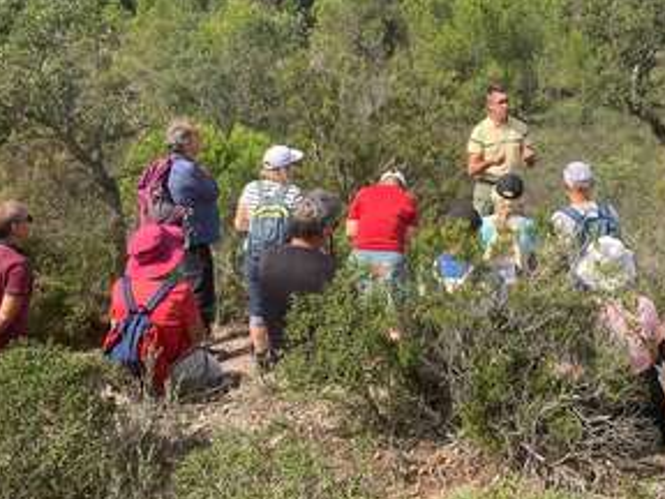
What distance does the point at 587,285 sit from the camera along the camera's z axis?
4.12 m

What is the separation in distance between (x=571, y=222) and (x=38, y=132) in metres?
7.02

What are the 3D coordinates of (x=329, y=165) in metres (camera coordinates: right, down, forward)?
(-0.02, -0.85, 9.16)

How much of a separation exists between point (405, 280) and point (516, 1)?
25.8m

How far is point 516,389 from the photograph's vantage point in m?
3.92

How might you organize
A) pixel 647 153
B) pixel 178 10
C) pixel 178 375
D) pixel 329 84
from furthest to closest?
pixel 178 10 → pixel 647 153 → pixel 329 84 → pixel 178 375

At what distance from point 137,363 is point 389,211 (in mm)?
1537

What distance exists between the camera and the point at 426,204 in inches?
353

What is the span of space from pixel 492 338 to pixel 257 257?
202 cm

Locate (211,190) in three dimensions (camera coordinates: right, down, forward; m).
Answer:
(-0.74, -0.38, 5.83)

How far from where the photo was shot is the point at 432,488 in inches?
157

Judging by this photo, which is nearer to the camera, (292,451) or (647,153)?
(292,451)

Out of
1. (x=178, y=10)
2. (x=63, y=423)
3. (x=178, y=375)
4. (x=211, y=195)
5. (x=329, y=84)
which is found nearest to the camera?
(x=63, y=423)

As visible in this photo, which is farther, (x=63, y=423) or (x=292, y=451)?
(x=63, y=423)

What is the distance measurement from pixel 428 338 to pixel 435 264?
1.13 ft

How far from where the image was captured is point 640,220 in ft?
28.8

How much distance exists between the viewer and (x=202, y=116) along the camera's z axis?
1873 cm

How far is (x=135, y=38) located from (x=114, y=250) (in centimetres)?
2139

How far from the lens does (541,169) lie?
17186 millimetres

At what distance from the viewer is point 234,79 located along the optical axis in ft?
67.4

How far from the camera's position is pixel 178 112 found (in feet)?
66.1

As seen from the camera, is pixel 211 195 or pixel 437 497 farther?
pixel 211 195

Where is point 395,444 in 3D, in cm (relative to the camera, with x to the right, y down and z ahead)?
(30, 88, 430)
